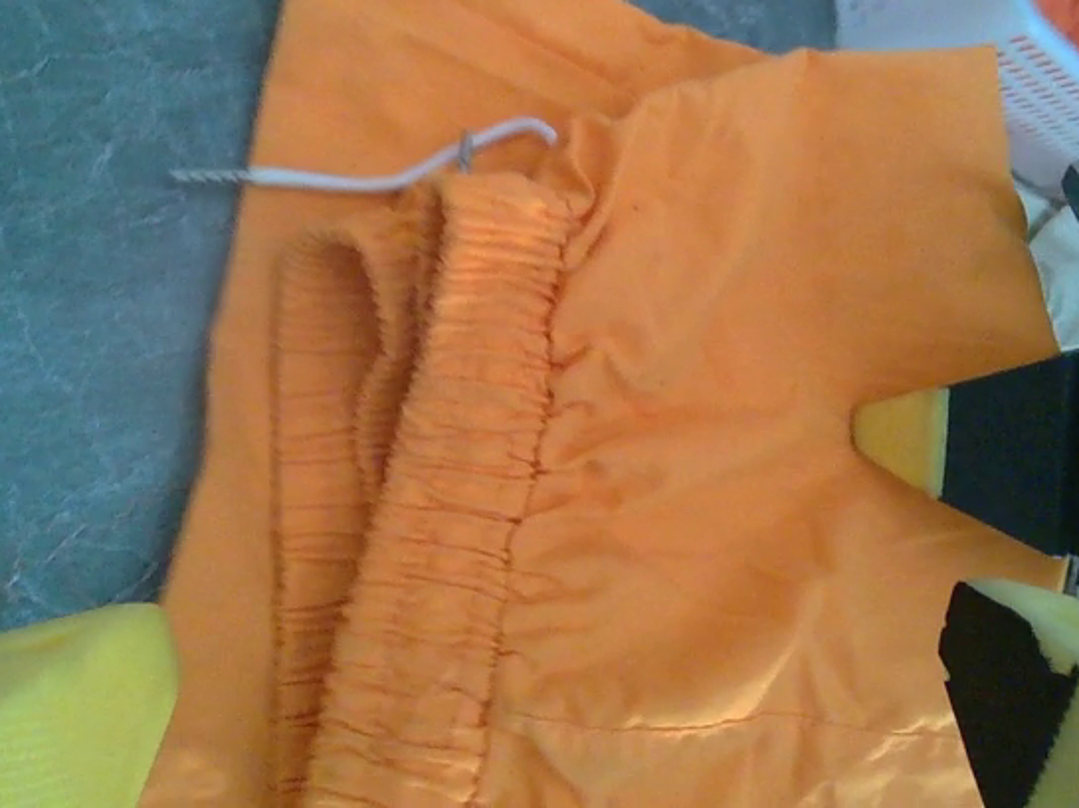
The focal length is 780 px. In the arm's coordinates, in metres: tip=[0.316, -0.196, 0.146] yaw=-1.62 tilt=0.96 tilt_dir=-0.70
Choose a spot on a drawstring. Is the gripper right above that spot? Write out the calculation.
Drawstring: at (460, 153)
Going straight down, the gripper lands at: (228, 585)
Gap right in the picture: about 0.052 m
Gap up in the picture: about 0.123 m
Picture right, in the arm's axes = (cos(yaw), sin(yaw)) = (cos(-1.62), sin(-1.62)) = (-0.049, -0.999)
Picture up, in the arm's axes = (-sin(yaw), cos(yaw)) = (0.999, -0.049)
Move = gap right * picture right + gap up * picture up = 0.052 * (-0.049, -0.999) + 0.123 * (0.999, -0.049) = (0.120, -0.058) m
Goal = tip + move = (0.316, -0.196) + (0.120, -0.058) = (0.436, -0.254) m
Length of the move = sqrt(0.120^2 + (-0.058)^2) = 0.133 m
Lined up (within 0.02 m)? 0.133 >= 0.02, so no
